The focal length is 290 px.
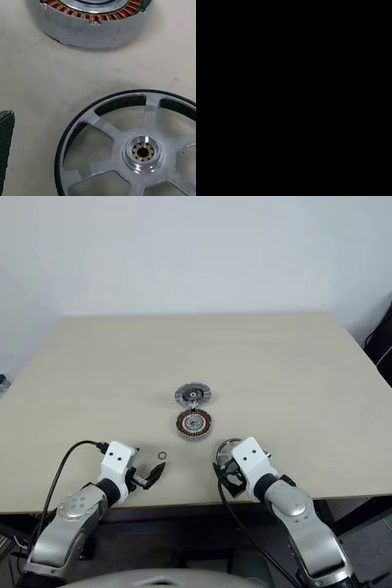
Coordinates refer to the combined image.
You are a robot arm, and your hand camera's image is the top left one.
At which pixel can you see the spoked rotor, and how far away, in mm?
(143, 171), 145 mm

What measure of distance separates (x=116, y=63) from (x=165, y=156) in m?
0.078

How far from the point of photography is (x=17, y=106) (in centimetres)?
16.8

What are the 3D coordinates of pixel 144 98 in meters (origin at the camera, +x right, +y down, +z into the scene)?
(0.027, 0.000, 0.170)

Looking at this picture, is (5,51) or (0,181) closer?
(0,181)

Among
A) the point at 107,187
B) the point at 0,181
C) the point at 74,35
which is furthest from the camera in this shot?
the point at 74,35

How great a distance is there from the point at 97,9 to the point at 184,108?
0.090 m

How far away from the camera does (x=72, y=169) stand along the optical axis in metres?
0.150

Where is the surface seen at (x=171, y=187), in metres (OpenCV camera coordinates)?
(0.038, 0.047, 0.154)

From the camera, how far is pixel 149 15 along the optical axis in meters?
0.235

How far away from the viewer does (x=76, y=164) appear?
0.151 metres

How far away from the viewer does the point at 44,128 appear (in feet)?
0.530

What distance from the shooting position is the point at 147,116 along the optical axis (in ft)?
0.538

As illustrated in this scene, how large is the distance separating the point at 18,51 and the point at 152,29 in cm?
10.5

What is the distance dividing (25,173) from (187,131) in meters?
0.099

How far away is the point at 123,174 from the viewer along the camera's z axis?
0.473ft

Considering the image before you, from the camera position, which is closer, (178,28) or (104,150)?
(104,150)

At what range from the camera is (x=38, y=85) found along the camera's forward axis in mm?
179
